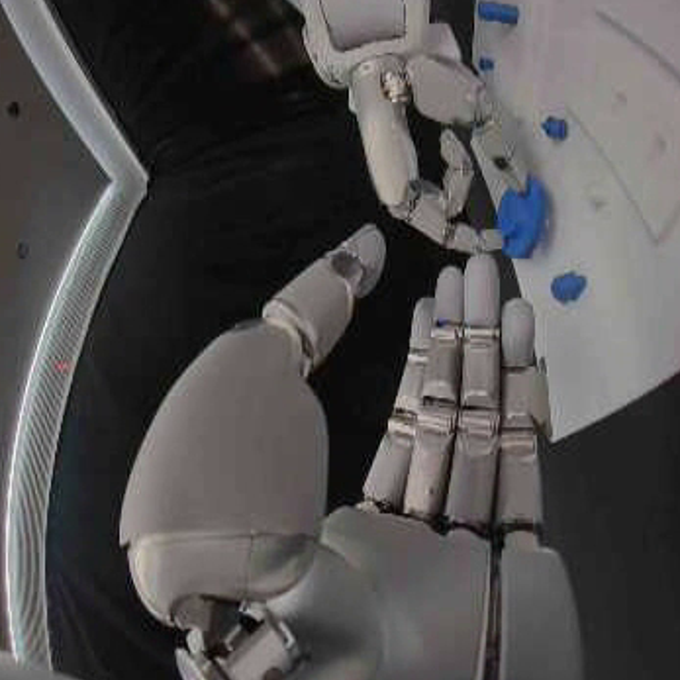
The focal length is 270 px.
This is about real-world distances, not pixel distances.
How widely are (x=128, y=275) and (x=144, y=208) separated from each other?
1.507 feet

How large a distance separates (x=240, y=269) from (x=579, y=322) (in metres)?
1.00

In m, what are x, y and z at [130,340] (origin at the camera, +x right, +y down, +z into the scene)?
(-0.902, -0.011, 0.962)

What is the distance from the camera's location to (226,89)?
1176 millimetres

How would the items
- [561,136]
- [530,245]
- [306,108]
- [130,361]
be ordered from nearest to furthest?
1. [561,136]
2. [530,245]
3. [130,361]
4. [306,108]

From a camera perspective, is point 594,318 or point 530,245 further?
point 530,245

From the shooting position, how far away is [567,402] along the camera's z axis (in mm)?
178

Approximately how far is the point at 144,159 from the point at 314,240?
1440 mm

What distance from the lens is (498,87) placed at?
22.1 centimetres

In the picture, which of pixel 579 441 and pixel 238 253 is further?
pixel 238 253

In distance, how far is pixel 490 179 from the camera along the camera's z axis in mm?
314

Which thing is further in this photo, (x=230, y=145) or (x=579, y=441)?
(x=230, y=145)

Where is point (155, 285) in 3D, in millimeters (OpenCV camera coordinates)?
(-829, -205, 1050)

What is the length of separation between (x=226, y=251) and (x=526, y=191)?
1.05m

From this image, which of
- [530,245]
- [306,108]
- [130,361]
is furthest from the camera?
[306,108]

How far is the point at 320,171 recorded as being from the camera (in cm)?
107.4

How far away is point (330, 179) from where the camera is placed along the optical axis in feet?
3.42

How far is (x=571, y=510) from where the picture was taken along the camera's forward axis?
0.540 ft

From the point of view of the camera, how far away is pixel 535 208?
181mm

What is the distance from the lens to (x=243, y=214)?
3.542 ft

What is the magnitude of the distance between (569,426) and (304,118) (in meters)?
1.56

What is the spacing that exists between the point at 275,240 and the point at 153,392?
64.1 centimetres

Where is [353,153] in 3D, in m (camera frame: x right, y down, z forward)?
(0.055, -0.652, 1.080)
